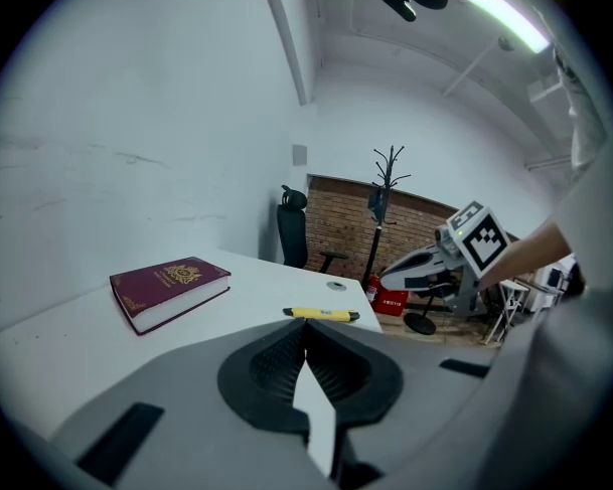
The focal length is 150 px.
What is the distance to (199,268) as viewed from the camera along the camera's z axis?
0.32 meters

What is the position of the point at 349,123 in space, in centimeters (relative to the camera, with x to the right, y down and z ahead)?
(50.3, -140.4, 143.5)

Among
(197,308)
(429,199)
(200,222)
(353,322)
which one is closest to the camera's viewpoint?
(197,308)

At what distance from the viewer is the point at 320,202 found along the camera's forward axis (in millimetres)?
1803

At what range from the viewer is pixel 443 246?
181mm

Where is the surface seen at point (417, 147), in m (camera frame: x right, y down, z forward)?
(1.317, -1.155, 1.380)

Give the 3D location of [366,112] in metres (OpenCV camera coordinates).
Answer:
(0.720, -1.572, 1.382)

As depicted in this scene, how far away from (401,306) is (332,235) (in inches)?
48.61

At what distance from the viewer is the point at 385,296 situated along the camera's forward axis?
1668mm

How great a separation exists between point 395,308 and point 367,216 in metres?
1.19

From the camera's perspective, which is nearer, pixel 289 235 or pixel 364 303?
pixel 364 303

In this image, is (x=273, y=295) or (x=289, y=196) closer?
(x=273, y=295)

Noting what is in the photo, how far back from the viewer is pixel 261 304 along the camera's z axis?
12.85 inches

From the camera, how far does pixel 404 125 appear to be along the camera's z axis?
4.424 feet

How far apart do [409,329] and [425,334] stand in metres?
0.20

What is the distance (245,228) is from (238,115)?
59.4 centimetres

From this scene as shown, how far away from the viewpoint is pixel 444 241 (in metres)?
0.18

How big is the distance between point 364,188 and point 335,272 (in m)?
1.11

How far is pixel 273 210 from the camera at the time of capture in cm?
127.0

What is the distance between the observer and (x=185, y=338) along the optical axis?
0.589 feet

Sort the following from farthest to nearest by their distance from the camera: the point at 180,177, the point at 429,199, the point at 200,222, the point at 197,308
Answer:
the point at 429,199 → the point at 200,222 → the point at 180,177 → the point at 197,308

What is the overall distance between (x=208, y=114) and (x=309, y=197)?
148.9 cm

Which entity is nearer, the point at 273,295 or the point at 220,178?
the point at 273,295
